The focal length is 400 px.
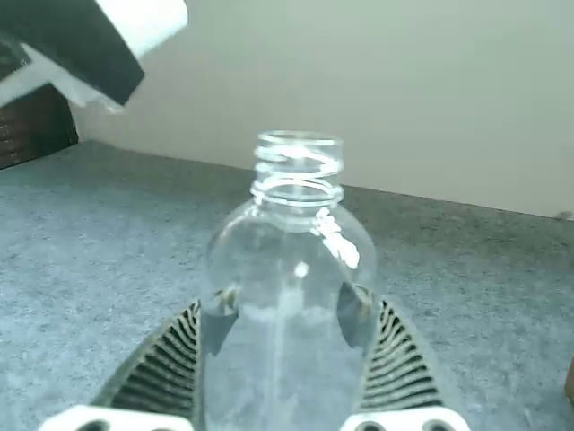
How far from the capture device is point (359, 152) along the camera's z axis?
46.7 centimetres

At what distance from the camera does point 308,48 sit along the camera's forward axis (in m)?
0.442

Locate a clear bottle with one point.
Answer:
(287, 261)

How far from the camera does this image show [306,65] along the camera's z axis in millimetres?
451

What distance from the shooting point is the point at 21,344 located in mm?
284

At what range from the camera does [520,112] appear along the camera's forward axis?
14.59 inches

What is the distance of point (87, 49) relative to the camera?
0.090 m

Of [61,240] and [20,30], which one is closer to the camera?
[20,30]

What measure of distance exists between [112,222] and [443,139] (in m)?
0.361

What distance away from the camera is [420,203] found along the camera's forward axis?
17.23 inches

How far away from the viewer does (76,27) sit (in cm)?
8.7

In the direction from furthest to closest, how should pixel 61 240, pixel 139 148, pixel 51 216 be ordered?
pixel 139 148, pixel 51 216, pixel 61 240

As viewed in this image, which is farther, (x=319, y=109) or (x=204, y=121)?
(x=204, y=121)

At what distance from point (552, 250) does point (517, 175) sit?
8.5 centimetres

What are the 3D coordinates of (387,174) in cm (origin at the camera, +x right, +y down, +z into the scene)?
(10.2, -4.7, 46.3)

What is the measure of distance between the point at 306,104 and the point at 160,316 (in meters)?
0.289

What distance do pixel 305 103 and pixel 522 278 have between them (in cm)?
29.0

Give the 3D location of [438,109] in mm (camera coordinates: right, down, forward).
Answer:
(140, -106, 404)
